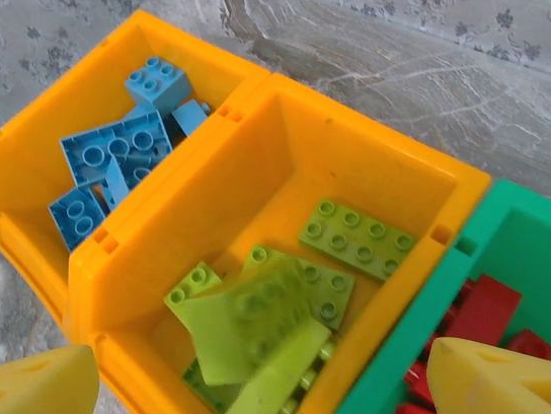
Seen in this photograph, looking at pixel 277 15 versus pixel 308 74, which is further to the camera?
pixel 277 15

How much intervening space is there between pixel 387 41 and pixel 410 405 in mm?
266

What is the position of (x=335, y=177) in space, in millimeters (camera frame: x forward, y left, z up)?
(237, -35, 18)

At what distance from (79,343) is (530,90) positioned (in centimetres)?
32.2

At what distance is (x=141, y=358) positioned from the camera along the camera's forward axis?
19.5cm

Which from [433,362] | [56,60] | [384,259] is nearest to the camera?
[433,362]

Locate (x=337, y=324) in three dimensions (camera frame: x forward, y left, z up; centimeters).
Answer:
(21.1, -3.3, -6.2)

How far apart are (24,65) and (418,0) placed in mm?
393

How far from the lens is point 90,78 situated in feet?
0.825

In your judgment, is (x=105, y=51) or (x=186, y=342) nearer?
(x=186, y=342)

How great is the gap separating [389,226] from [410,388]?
8.8cm

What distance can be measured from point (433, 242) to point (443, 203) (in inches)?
1.23

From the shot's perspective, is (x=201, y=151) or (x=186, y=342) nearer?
(x=201, y=151)

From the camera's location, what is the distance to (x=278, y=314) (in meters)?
0.187

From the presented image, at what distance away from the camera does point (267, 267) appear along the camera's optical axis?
0.208 m

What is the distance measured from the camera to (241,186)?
0.747ft

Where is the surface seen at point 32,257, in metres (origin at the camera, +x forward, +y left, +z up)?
(0.225, 0.143, -0.030)

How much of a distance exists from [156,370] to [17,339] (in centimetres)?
12.6

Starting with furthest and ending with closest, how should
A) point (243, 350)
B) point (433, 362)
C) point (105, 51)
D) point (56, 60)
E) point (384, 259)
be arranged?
1. point (56, 60)
2. point (105, 51)
3. point (384, 259)
4. point (243, 350)
5. point (433, 362)

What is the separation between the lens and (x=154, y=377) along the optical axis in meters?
0.185

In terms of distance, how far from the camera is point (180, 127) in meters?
0.275

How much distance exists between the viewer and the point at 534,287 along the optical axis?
17.7 centimetres

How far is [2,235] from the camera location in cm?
24.7
